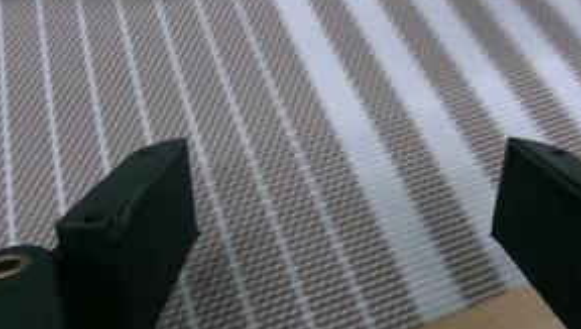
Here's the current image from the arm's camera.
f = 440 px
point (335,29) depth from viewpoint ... 5.7 in.
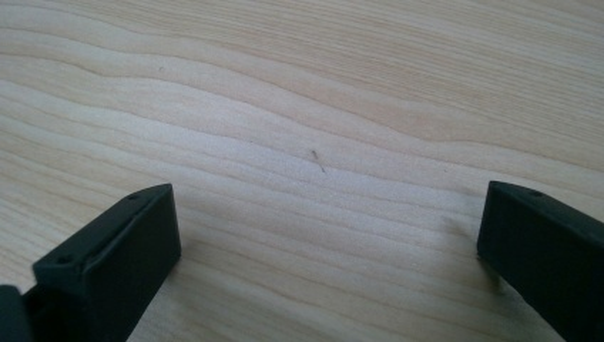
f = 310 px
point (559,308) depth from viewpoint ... 2.5 in.
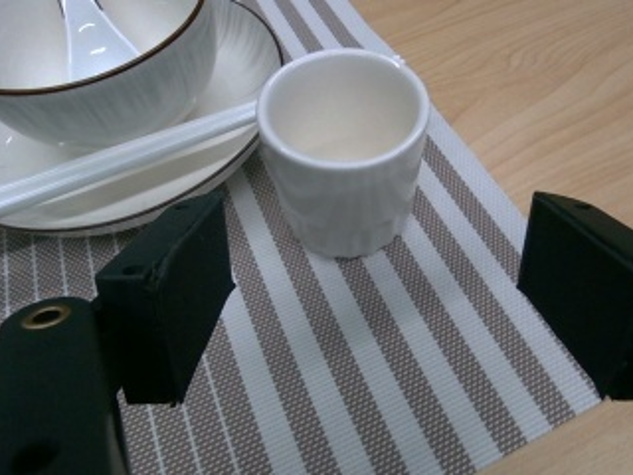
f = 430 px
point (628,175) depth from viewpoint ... 8.4 in.
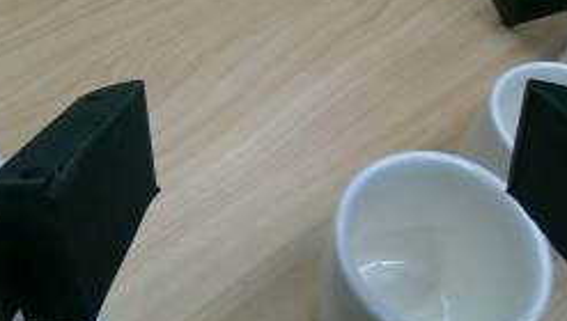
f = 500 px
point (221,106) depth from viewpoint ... 10.2 in.
